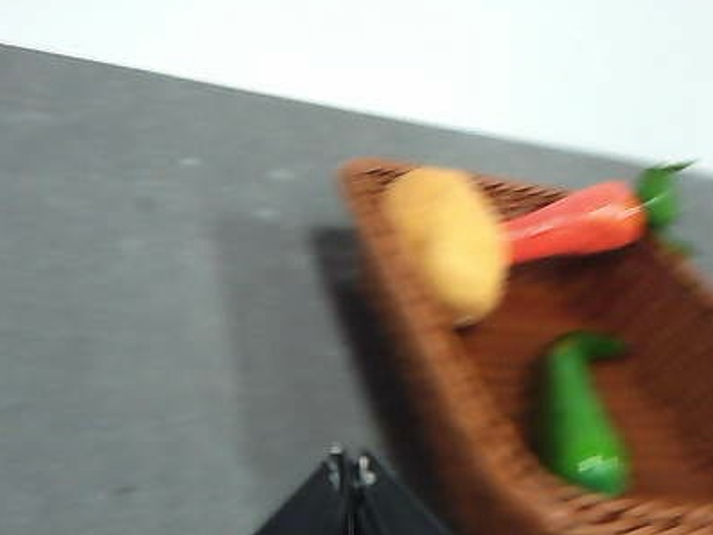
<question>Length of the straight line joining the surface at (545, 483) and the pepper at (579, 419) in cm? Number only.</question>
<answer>9.0</answer>
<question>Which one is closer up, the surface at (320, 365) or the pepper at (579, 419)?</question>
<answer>pepper at (579, 419)</answer>
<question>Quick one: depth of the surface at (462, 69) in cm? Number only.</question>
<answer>78.9</answer>
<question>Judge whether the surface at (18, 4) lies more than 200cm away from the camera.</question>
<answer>no</answer>
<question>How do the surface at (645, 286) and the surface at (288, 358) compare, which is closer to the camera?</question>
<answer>surface at (288, 358)</answer>
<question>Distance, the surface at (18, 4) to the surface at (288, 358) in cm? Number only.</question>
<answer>45.0</answer>
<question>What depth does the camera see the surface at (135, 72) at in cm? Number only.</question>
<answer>70.8</answer>
